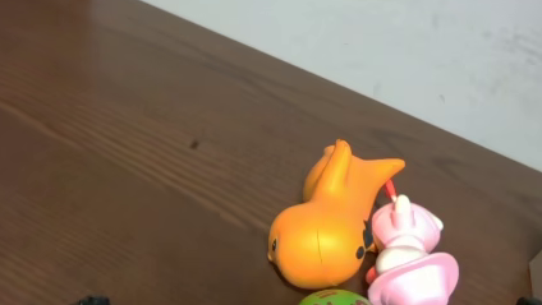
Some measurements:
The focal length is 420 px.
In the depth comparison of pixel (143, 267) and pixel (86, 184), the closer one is pixel (143, 267).
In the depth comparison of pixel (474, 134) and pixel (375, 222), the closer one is pixel (375, 222).
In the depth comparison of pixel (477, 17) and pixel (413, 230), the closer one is pixel (413, 230).
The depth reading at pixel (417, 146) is 0.53m.
